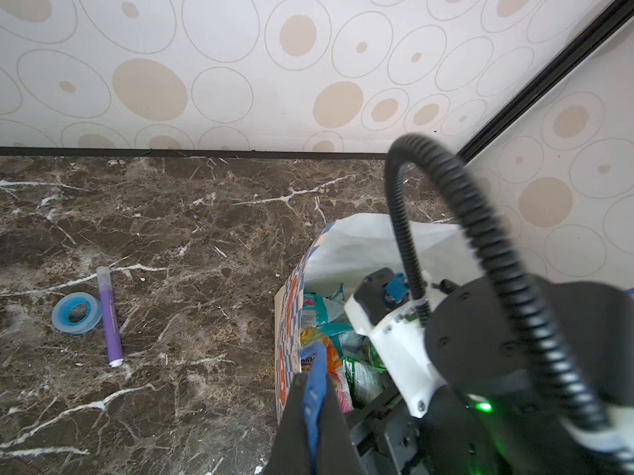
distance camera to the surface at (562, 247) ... 594 millimetres
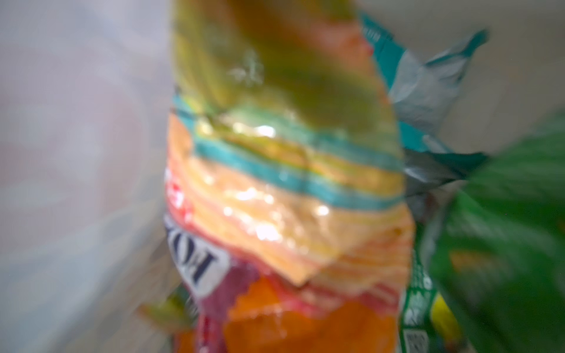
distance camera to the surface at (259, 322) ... 55 millimetres
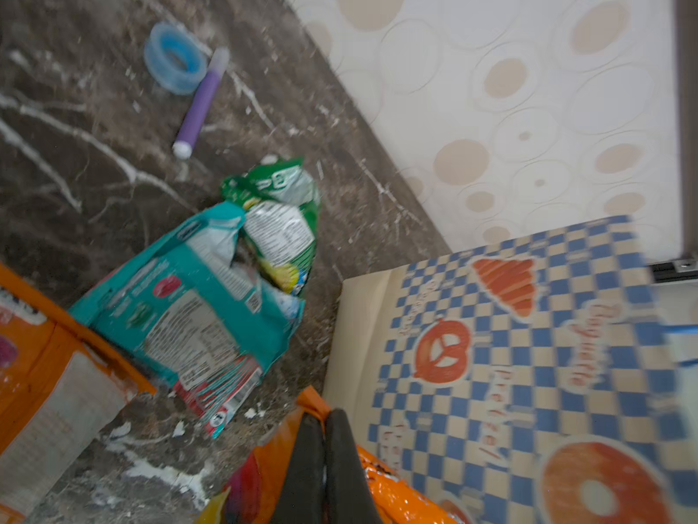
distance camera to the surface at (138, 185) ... 221 millimetres
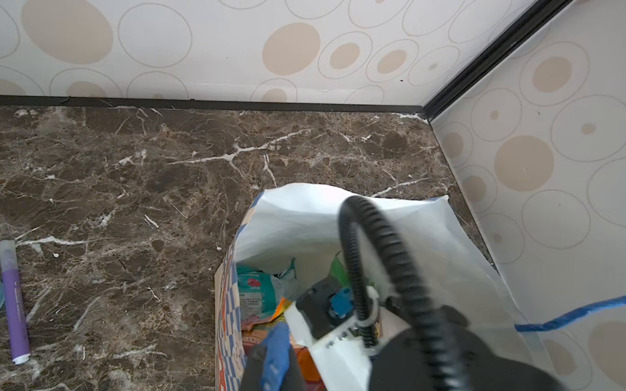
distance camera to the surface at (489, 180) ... 735 millimetres
